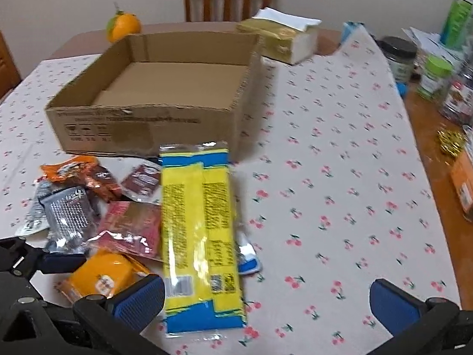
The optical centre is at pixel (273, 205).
Determine the vector, in cm, from the camera's origin to the long yellow-and-blue plastic snack pack, with components along x forward, y right, z down.

(25.5, -5.3, 7.9)

